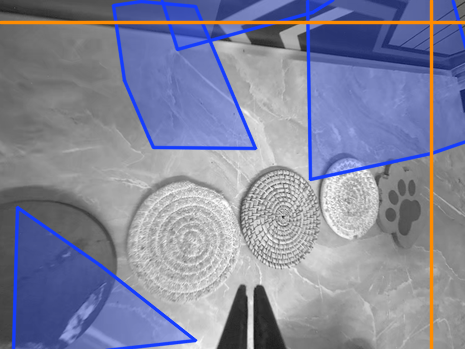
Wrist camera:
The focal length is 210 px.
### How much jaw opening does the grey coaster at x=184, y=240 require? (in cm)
10.6 centimetres

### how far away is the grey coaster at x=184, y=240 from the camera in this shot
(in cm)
19.8 centimetres

